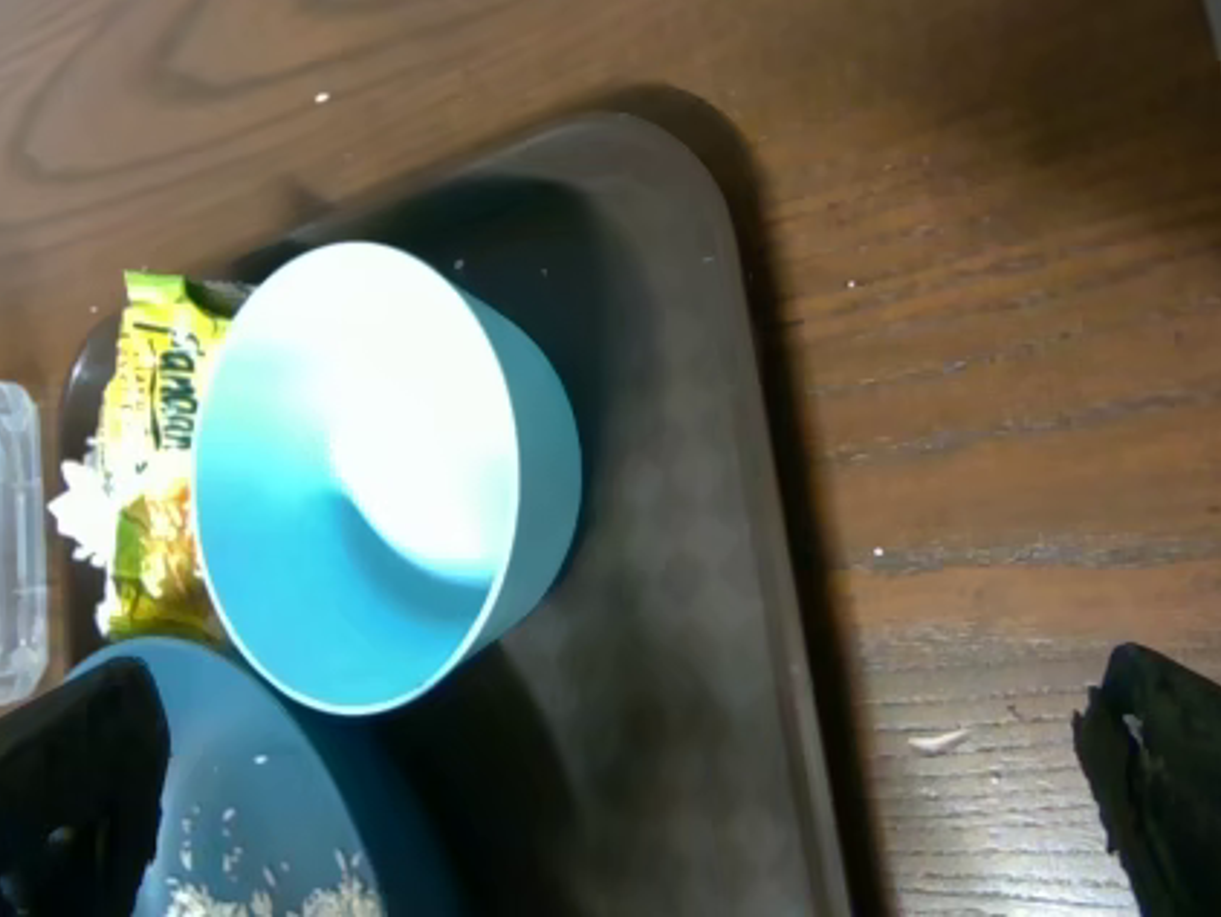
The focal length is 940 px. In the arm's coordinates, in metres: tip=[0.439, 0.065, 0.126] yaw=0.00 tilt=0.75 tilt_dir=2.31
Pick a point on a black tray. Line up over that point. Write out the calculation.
Black tray: pixel (609, 753)
Spot straight below the gripper: (935, 600)
Offset right in the picture ≈ -0.085 m
Offset up in the picture ≈ -0.046 m
Picture right, in the arm's axes = (cos(yaw), sin(yaw)) = (cos(0.00), sin(0.00)) = (1.000, 0.000)
Picture up, in the arm's axes = (-sin(yaw), cos(yaw)) = (0.000, 1.000)
Move = offset right × picture right + offset up × picture up = -0.085 × (1.000, 0.000) + (-0.046) × (0.000, 1.000) = (-0.085, -0.046) m
Target = tip + move = (0.439, 0.065) + (-0.085, -0.046) = (0.354, 0.019) m
Distance to move = √((-0.085)² + (-0.046)²) = 0.097 m
Lined up to begin with (within 0.02 m)? 0.097 ≥ 0.02, so no
